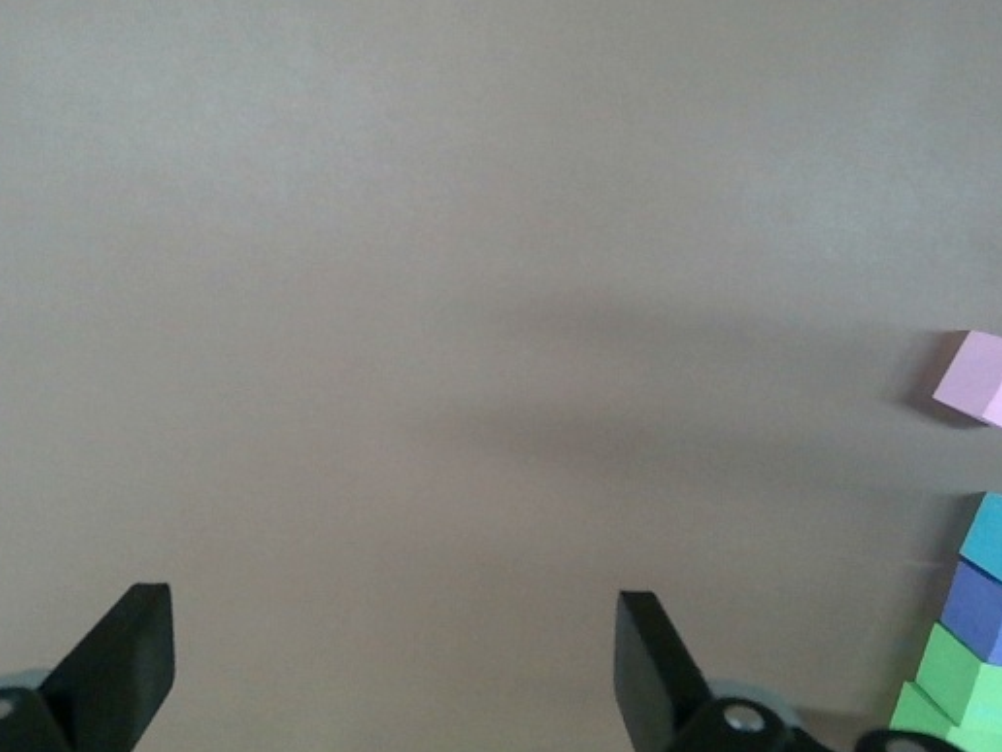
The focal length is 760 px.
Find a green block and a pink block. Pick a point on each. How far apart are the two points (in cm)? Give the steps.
Green block: pixel (983, 696), depth ~ 59.6 cm
Pink block: pixel (1001, 379), depth ~ 55.4 cm
Offset in the image plane ~ 25.5 cm
Depth offset = 59.6 - 55.4 = 4.2 cm
Distance = sqrt(offset in the image plane**2 + depth offset**2) = sqrt(25.5**2 + 4.2**2) = 25.8 cm
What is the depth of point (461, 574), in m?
0.646
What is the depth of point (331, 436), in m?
0.625
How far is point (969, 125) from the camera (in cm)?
57.7
